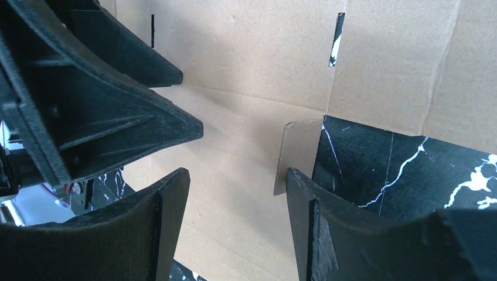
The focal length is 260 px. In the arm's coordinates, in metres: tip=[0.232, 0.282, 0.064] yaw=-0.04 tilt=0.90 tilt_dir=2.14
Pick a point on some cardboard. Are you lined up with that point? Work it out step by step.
Cardboard: at (408, 84)
Where the gripper would land if lowered straight down: (276, 157)
Error right in the image ≈ 0.079 m
Error up in the image ≈ 0.050 m
Image right, in the arm's axes = (cos(yaw), sin(yaw)) = (cos(-0.04), sin(-0.04)) = (0.999, -0.040)
Image up, in the arm's axes = (-sin(yaw), cos(yaw)) = (0.040, 0.999)
Move = error right · image right + error up · image up = 0.079 · (0.999, -0.040) + 0.050 · (0.040, 0.999) = (0.081, 0.047) m
New position = tip + move = (0.232, 0.282) + (0.081, 0.047) = (0.313, 0.329) m
Length of the move = √(0.081² + 0.047²) = 0.094 m
Lined up (within 0.02 m)? 0.094 ≥ 0.02, so no
